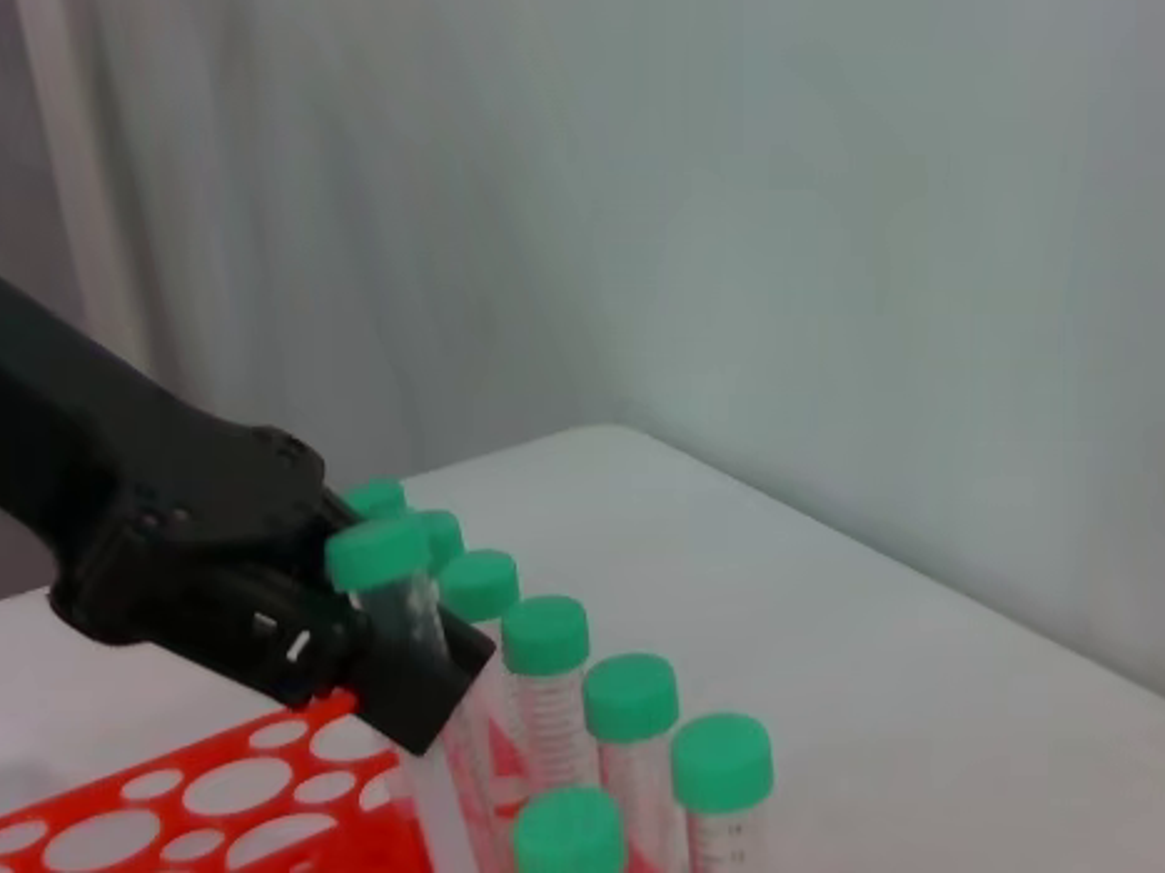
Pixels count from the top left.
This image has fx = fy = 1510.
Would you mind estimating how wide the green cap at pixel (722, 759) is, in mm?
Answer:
My estimate is 19 mm.
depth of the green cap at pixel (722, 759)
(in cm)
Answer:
Maybe 28.7 cm.
